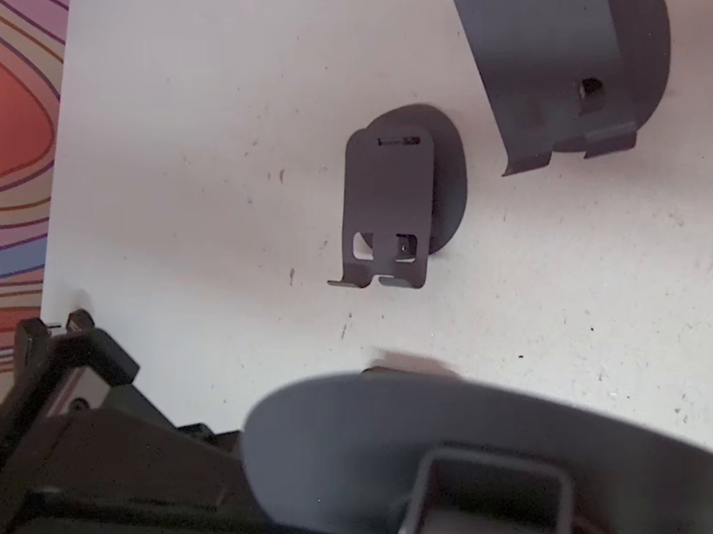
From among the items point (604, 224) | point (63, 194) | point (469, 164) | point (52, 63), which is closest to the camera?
point (604, 224)

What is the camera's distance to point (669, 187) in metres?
0.249

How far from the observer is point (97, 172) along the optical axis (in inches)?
22.94

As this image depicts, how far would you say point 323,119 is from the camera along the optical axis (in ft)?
1.310

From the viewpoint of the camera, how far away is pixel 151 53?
526 mm

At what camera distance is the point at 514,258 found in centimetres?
30.4

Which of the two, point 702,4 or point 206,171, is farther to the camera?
point 206,171

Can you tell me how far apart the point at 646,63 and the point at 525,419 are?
0.247 meters

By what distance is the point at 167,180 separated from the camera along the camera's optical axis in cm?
51.3

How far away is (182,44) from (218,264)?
0.165 metres

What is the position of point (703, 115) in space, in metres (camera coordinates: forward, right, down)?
(0.239, 0.157, -0.065)

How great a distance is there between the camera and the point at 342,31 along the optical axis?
389 mm

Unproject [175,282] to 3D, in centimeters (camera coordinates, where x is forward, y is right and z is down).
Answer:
(50.6, -13.5, 1.2)

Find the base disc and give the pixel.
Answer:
[520,437]

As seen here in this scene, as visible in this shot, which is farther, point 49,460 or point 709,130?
point 709,130

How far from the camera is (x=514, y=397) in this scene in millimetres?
65

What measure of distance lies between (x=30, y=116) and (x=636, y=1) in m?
0.602

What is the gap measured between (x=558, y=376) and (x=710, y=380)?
0.075 m
